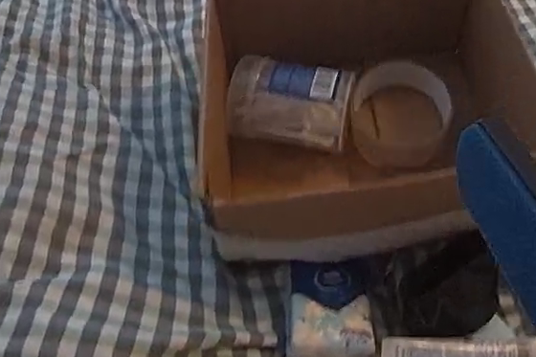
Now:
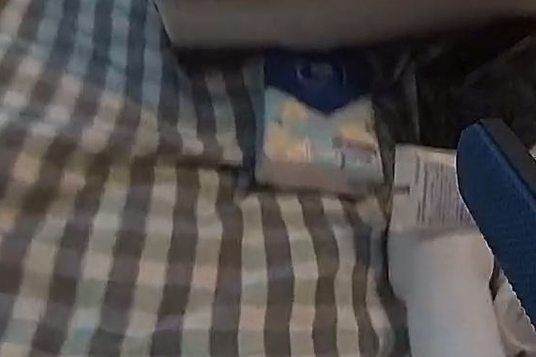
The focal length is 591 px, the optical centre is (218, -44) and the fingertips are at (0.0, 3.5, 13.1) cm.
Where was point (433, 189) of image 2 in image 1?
out of view
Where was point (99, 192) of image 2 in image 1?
out of view
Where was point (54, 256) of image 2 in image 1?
out of view
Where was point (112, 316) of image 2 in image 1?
out of view
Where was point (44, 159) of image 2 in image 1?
[146, 356]
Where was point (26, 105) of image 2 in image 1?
[125, 317]
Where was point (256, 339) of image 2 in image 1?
out of view
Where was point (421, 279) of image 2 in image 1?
out of view
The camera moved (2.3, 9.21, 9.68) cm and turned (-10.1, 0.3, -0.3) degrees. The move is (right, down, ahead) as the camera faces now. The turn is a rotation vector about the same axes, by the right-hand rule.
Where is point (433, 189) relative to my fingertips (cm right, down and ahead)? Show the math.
Same point in image 1: out of view, so can't triangulate
Estimated depth ≈ 19.9 cm
Right of the camera ≈ 8.1 cm
Down from the camera ≈ 8.8 cm
Offset = (right, down, depth) − fingertips = (8.1, 8.8, 19.9) − (0.0, 3.5, 13.1) = (8.1, 5.3, 6.8) cm
Between the fingers? no
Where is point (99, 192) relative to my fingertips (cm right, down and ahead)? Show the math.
Same point in image 1: out of view, so can't triangulate
Estimated depth ≈ 20.8 cm
Right of the camera ≈ -4.5 cm
Down from the camera ≈ 9.0 cm
Offset = (right, down, depth) − fingertips = (-4.5, 9.0, 20.8) − (0.0, 3.5, 13.1) = (-4.5, 5.5, 7.7) cm
Between the fingers? no
